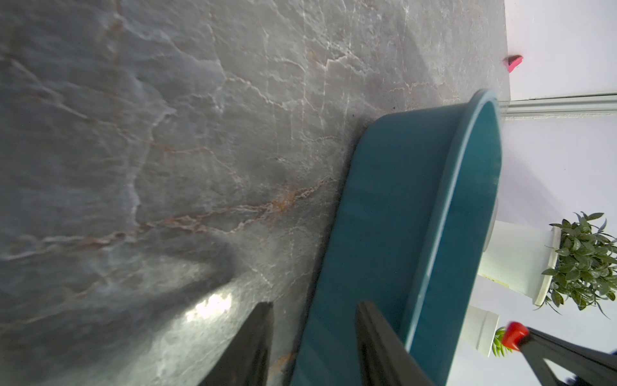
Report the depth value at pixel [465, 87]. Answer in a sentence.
Its depth is about 29.5 cm.

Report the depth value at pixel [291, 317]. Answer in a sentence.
Its depth is about 13.8 cm.

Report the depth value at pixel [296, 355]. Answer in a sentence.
Its depth is about 14.8 cm.

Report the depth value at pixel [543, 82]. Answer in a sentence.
Its depth is about 54.1 cm.

